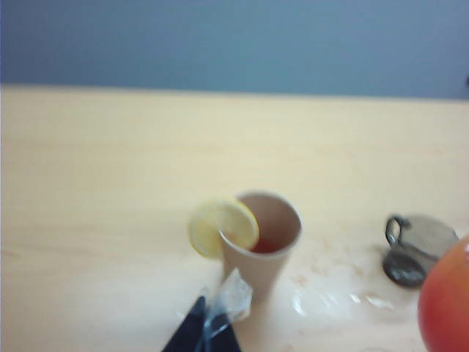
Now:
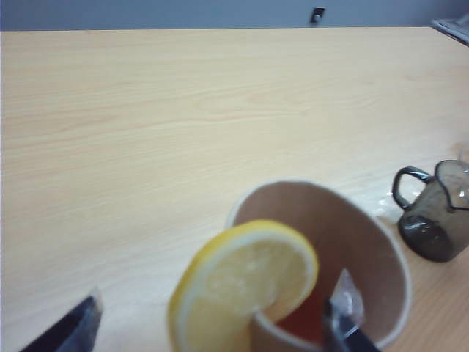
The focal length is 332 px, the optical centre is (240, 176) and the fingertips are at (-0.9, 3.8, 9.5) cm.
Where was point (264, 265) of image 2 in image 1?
[228, 215]
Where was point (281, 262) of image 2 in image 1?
[236, 217]
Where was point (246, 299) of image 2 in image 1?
[217, 225]
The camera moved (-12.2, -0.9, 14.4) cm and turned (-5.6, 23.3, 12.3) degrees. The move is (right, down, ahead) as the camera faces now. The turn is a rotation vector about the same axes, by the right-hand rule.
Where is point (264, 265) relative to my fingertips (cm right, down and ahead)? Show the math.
In image 1: (228, 215)
Lens distortion: small
Without the rotation = (228, 215) rotated by (5.6, -23.3, -12.3) degrees = (91, 202)
Shift in x = 91 - 264 = -173 px
Pixels from centre = 91 - 240 = -149 px
Depth = (focal length * move right - pixels from centre * move ahead) / shift = (332 * (-12.2) - (-149) * 14.4) / (-173) = (-4050.4 - (-2145.6)) / (-173) = -1904.8 / (-173) = 11.0 cm
Right of the camera = (x - centre x) * depth / focal length = (264 - 240) * 11.0 / 332 = 0.8 cm
Down from the camera = (y - centre y) * depth / focal length = (265 - 176) * 11.0 / 332 = 2.9 cm
From the fingertips = (right, down, depth) - fingertips = (0.8, 2.9, 11.0) - (-0.9, 3.8, 9.5) = (1.7, -0.9, 1.5) cm
Between the fingers? no
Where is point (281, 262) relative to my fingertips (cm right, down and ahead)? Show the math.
In image 1: (236, 217)
Lens distortion: small
Without the rotation = (236, 217) rotated by (5.6, -23.3, -12.3) degrees = (100, 202)
Shift in x = 100 - 281 = -181 px
Pixels from centre = 100 - 240 = -140 px
Depth = (focal length * move right - pixels from centre * move ahead) / shift = (332 * (-12.2) - (-140) * 14.4) / (-181) = (-4050.4 - (-2016)) / (-181) = -2034.4 / (-181) = 11.2 cm
Right of the camera = (x - centre x) * depth / focal length = (281 - 240) * 11.2 / 332 = 1.4 cm
Down from the camera = (y - centre y) * depth / focal length = (262 - 176) * 11.2 / 332 = 2.9 cm
From the fingertips = (right, down, depth) - fingertips = (1.4, 2.9, 11.2) - (-0.9, 3.8, 9.5) = (2.3, -0.9, 1.7) cm
Between the fingers? no
